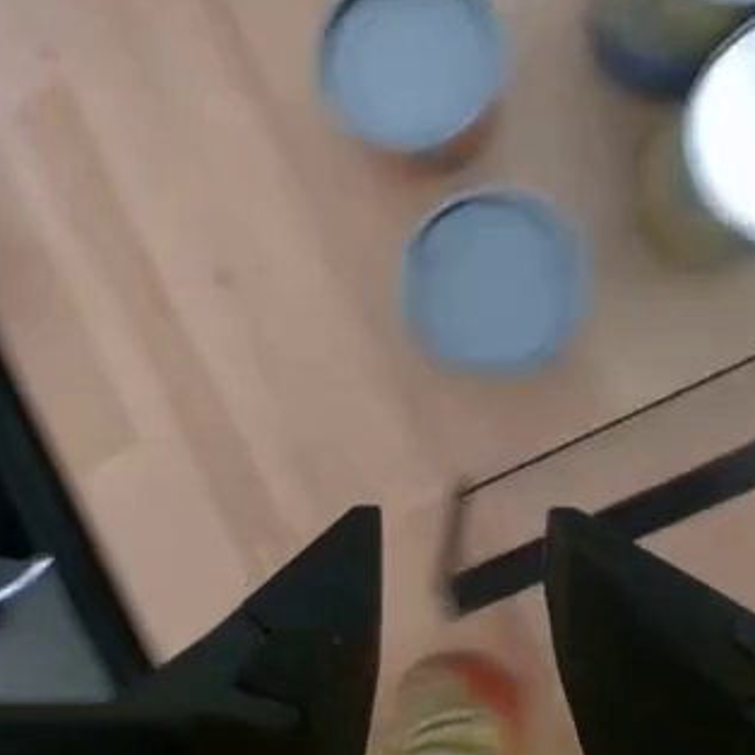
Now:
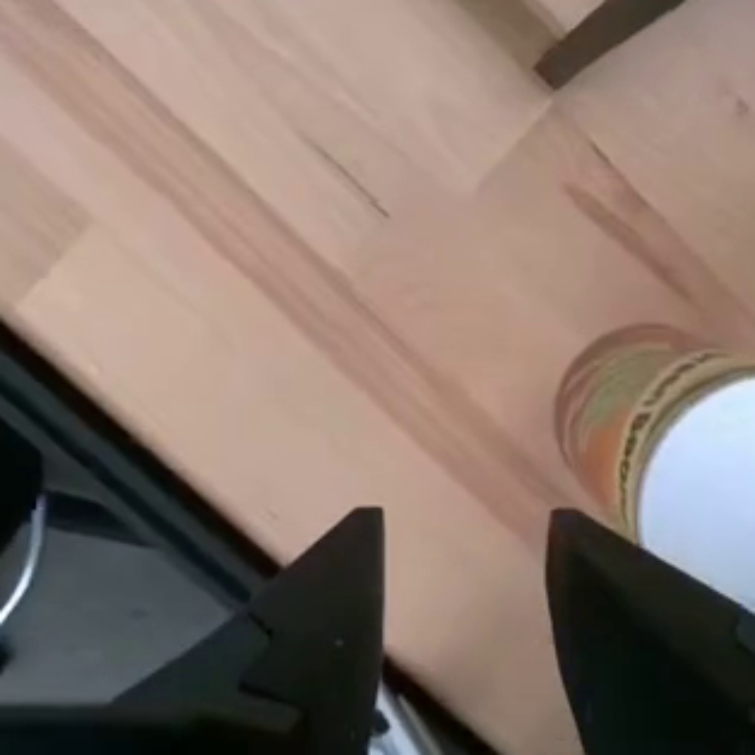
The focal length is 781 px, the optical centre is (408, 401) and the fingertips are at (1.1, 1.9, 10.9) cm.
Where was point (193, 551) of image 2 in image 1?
[105, 648]
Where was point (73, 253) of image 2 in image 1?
[126, 456]
